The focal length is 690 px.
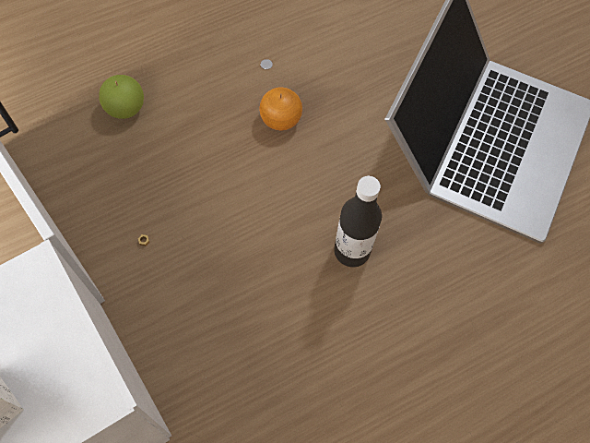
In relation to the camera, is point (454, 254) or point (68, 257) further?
point (454, 254)

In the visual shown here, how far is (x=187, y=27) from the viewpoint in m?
1.310

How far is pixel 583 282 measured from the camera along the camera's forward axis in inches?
44.01

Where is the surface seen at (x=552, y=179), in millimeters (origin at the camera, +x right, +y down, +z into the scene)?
(439, -71, 1180)

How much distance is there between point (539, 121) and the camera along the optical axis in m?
1.227

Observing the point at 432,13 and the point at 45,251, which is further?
the point at 432,13

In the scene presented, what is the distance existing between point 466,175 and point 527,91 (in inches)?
8.42

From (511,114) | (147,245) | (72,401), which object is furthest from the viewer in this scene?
(511,114)

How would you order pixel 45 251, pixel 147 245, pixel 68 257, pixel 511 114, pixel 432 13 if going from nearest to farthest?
1. pixel 45 251
2. pixel 68 257
3. pixel 147 245
4. pixel 511 114
5. pixel 432 13

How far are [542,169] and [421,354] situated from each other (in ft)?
1.289

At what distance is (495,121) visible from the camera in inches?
48.18

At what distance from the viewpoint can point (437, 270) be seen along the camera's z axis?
1.121 metres

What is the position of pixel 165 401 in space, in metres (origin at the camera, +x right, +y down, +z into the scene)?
(-0.192, 0.266, 1.029)

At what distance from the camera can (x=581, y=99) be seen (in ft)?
4.094

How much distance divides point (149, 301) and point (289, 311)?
220 mm

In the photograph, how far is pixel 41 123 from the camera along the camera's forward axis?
3.998ft

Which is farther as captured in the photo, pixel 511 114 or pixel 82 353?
pixel 511 114

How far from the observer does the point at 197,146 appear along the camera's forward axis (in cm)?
120.6

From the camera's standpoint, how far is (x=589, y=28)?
1329mm

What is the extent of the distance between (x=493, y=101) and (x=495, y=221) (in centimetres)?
23.7

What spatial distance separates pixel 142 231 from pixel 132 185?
0.088 metres

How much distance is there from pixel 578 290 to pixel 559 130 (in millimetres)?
291

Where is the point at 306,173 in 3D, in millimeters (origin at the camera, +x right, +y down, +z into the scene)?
(20, -83, 1189)
